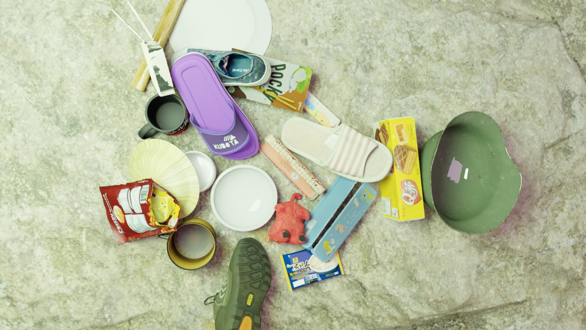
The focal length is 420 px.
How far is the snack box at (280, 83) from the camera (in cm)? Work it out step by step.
Edge pixels: (227, 88), (303, 108)
Actual size parallel to the image plane ≈ 17.8 cm
Size in pixels = √((303 - 227)² + (108 - 88)²) = 79 px
Depth = focal length · actual size / size in pixels = 420 · 17.8 / 79 = 94.6 cm
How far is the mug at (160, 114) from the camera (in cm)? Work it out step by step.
Edge pixels: (145, 116), (188, 116)
Actual size parallel to the image plane ≈ 9.5 cm
Size in pixels = 188 - 145 = 43 px
Depth = focal length · actual size / size in pixels = 420 · 9.5 / 43 = 92.8 cm
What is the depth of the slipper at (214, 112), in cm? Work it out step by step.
Edge pixels: (178, 57), (245, 158)
Actual size parallel to the image plane ≈ 25.2 cm
Size in pixels = √((245 - 178)² + (158 - 57)²) = 121 px
Depth = focal length · actual size / size in pixels = 420 · 25.2 / 121 = 87.5 cm
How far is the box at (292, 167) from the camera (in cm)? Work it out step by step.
Edge pixels: (263, 139), (318, 196)
Actual size parallel to the image plane ≈ 18.2 cm
Size in pixels = √((318 - 263)² + (196 - 139)²) = 79 px
Depth = focal length · actual size / size in pixels = 420 · 18.2 / 79 = 96.8 cm
